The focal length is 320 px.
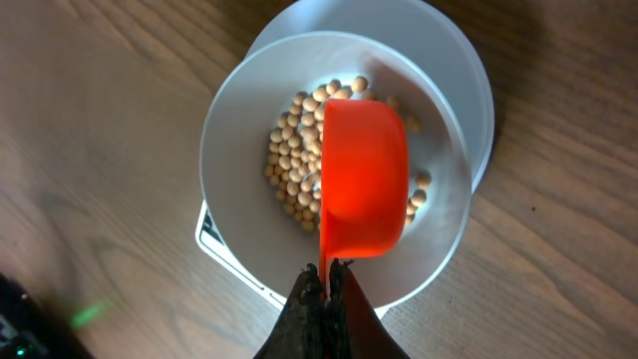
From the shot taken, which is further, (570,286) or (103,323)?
(103,323)

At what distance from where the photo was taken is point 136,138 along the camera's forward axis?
28.7 centimetres

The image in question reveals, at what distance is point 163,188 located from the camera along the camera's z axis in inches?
11.28

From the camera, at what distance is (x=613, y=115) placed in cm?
15.8

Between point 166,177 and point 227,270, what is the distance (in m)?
0.10

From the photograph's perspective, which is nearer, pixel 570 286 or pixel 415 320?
pixel 570 286

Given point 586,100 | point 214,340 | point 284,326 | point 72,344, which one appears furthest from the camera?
point 72,344

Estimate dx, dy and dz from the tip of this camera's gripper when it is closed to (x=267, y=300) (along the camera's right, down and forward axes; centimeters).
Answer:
(-4.0, 6.7, 17.3)

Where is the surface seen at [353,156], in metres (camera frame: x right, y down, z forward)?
(0.012, -0.007, 0.107)

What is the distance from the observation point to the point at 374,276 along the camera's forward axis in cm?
15.2

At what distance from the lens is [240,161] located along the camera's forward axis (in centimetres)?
17.4

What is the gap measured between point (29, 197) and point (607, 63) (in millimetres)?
531

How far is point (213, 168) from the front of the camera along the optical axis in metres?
0.16

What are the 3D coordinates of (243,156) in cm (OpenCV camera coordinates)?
(-3.9, -1.2, 17.5)

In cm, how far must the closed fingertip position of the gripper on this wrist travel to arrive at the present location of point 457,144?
7.0

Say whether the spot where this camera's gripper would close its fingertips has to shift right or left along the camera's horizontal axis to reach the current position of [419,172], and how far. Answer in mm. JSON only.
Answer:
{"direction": "right", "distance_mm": 50}

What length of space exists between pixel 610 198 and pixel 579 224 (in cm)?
1.9

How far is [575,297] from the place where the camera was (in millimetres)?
181

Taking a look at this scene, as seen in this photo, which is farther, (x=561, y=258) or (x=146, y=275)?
(x=146, y=275)

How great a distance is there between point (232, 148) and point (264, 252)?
5.7 centimetres

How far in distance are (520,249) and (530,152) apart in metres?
0.06

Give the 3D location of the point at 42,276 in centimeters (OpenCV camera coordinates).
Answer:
(-34.2, 12.4, 40.0)

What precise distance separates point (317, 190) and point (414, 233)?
5.5cm

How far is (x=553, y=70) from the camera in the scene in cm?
16.3

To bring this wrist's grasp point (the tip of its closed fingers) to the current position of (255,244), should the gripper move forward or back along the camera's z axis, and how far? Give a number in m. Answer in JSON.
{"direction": "forward", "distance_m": 0.073}

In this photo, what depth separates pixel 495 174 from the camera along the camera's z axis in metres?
0.18

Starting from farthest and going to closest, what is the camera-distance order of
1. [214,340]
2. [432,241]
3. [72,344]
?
[72,344], [214,340], [432,241]
